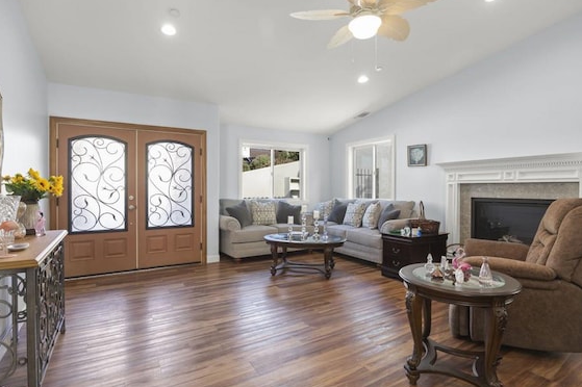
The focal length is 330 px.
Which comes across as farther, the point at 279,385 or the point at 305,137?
the point at 305,137

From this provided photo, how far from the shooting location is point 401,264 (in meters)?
4.36

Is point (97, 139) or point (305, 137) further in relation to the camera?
point (305, 137)

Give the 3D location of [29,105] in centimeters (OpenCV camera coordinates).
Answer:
(-261, -88, 332)

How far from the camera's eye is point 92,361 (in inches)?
91.1

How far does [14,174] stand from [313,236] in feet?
10.8

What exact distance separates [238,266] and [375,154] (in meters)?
3.34

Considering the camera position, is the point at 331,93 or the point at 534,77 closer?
the point at 534,77

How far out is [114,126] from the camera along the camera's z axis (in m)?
4.57

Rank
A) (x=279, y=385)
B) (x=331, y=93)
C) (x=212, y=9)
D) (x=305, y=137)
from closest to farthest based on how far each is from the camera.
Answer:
1. (x=279, y=385)
2. (x=212, y=9)
3. (x=331, y=93)
4. (x=305, y=137)

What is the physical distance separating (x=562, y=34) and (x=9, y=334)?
6.15m

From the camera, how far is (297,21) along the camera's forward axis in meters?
3.42

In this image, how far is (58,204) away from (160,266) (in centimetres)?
156

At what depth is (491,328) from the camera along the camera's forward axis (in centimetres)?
189

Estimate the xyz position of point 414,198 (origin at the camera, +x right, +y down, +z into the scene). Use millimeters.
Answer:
(2061, 76, 5452)

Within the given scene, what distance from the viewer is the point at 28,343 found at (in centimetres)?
172

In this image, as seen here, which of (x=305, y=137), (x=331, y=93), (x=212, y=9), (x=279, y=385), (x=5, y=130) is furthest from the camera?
(x=305, y=137)

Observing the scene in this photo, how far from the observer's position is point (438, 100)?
16.6 feet

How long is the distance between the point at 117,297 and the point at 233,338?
5.77ft

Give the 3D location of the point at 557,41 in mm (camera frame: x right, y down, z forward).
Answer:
(3066, -1755, 3731)

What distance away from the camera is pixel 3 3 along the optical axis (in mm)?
2530

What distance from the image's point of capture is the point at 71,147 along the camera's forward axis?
4369 mm

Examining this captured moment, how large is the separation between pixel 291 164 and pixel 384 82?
108 inches
